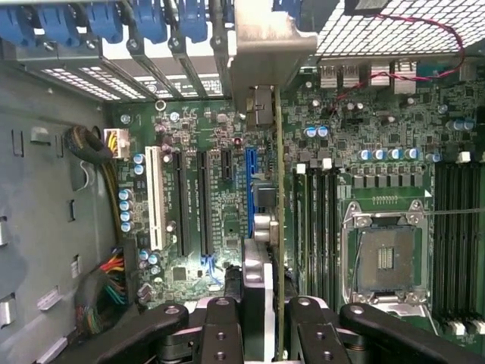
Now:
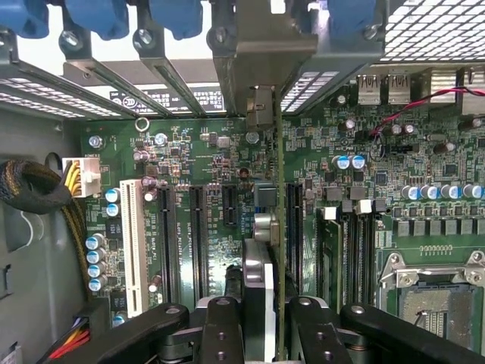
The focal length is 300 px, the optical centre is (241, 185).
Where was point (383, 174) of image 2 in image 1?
[343, 142]
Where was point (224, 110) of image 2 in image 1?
[222, 94]
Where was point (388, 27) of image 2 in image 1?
[326, 33]
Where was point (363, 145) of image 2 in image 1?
[327, 119]
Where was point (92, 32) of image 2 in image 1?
[145, 40]
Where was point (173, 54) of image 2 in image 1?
[190, 52]
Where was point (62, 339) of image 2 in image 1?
[105, 260]
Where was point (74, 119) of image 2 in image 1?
[110, 102]
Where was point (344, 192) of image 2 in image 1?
[313, 156]
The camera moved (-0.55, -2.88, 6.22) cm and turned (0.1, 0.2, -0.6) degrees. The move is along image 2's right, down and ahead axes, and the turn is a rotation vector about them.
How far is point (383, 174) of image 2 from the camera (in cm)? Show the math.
Same point in image 1: (343, 142)
Lens distortion: small
With the camera's turn undone = (343, 142) rotated by (-0.1, -0.2, 0.6) degrees = (342, 144)
Parallax in x = 342 - 383 = -41 px
Pixels from centre = 342 - 241 = 101 px
Depth = (focal length * move right - pixels from centre * move ahead) / parallax = (300 * (-0.55) - 101 * 6.22) / (-41) = (-165 - 628.22) / (-41) = -793.22 / (-41) = 19.3 cm
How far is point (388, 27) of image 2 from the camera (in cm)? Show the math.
Same point in image 1: (326, 33)
Lens distortion: small
With the camera's turn undone = (326, 33) rotated by (-0.1, -0.2, 0.6) degrees = (326, 35)
Parallax in x = 326 - 388 = -62 px
Pixels from centre = 326 - 241 = 85 px
Depth = (focal length * move right - pixels from centre * move ahead) / parallax = (300 * (-0.55) - 85 * 6.22) / (-62) = (-165 - 528.7) / (-62) = -693.7 / (-62) = 11.2 cm
